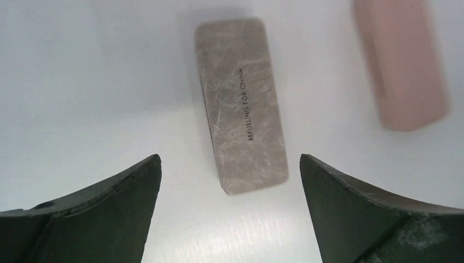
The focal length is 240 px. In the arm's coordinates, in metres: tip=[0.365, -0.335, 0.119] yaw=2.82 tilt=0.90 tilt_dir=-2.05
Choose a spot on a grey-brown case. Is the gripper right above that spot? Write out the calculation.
Grey-brown case: pixel (241, 104)
Where the gripper would land: (217, 153)
Error right in the image: about 0.022 m
Error up in the image: about 0.044 m
Image right, in the arm's axes = (cos(yaw), sin(yaw)) = (cos(2.82), sin(2.82)) = (-0.949, 0.316)
Image up, in the arm's axes = (-sin(yaw), cos(yaw)) = (-0.316, -0.949)
Move = error right * image right + error up * image up = 0.022 * (-0.949, 0.316) + 0.044 * (-0.316, -0.949) = (-0.035, -0.035) m
Target = tip + move = (0.365, -0.335) + (-0.035, -0.035) = (0.330, -0.370) m
Distance to move = sqrt((-0.035)^2 + (-0.035)^2) = 0.049 m
Lined up (within 0.02 m)? 0.049 >= 0.02, so no
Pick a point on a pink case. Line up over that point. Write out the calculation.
Pink case: pixel (402, 61)
Where the gripper would land: (217, 153)
Error right in the image: about 0.199 m
Error up in the image: about 0.095 m
Image right, in the arm's axes = (cos(yaw), sin(yaw)) = (cos(2.82), sin(2.82)) = (-0.949, 0.316)
Image up, in the arm's axes = (-sin(yaw), cos(yaw)) = (-0.316, -0.949)
Move = error right * image right + error up * image up = 0.199 * (-0.949, 0.316) + 0.095 * (-0.316, -0.949) = (-0.219, -0.027) m
Target = tip + move = (0.365, -0.335) + (-0.219, -0.027) = (0.146, -0.362) m
Distance to move = sqrt((-0.219)^2 + (-0.027)^2) = 0.221 m
Lined up before moving (within 0.02 m)? 0.221 >= 0.02, so no
